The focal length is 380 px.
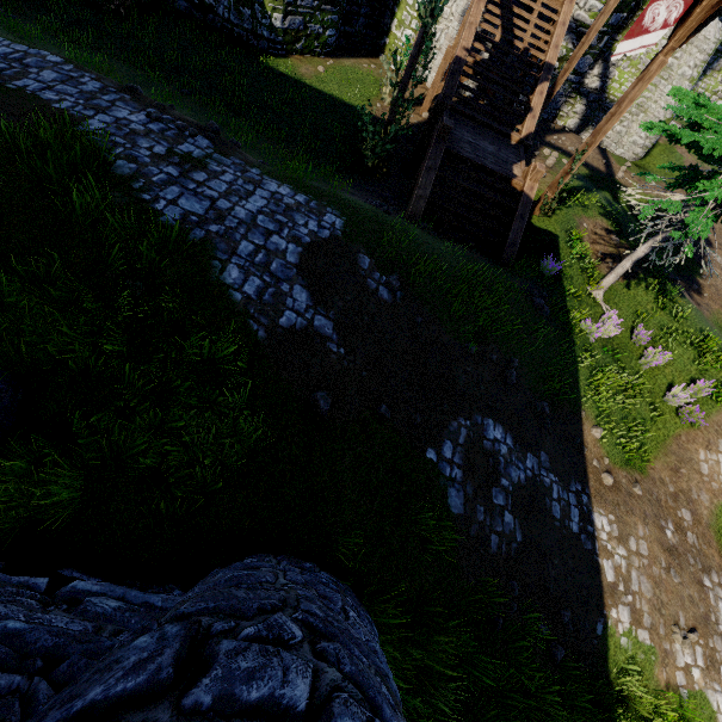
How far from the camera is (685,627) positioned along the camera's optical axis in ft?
27.3

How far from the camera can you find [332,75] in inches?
662

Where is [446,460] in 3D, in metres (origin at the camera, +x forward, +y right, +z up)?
(6.57, 1.47, -1.71)

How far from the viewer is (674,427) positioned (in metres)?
11.2

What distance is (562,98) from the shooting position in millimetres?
20117

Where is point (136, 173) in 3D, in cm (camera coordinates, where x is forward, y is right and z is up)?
(582, -342, 285)

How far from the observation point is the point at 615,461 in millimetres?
9899

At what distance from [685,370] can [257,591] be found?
48.5 ft

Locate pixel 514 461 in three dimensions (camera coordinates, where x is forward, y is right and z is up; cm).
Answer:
(767, 308, -202)

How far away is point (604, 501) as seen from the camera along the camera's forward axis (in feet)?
29.4

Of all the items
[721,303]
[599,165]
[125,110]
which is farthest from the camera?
[599,165]

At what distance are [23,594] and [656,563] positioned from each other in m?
11.4

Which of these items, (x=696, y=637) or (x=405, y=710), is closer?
(x=405, y=710)

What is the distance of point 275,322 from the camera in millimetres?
5643

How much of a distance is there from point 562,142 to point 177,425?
21.7 m

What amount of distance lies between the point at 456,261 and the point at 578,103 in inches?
722

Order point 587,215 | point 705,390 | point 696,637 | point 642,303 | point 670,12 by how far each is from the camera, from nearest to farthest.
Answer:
point 696,637 < point 670,12 < point 705,390 < point 642,303 < point 587,215

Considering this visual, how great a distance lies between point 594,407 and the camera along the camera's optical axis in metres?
9.98

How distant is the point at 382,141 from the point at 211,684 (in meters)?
13.8

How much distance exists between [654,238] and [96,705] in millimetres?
14592

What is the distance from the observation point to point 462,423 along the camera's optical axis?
7.12 meters

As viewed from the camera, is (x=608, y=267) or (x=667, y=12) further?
(x=608, y=267)

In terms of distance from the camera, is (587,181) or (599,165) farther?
(599,165)
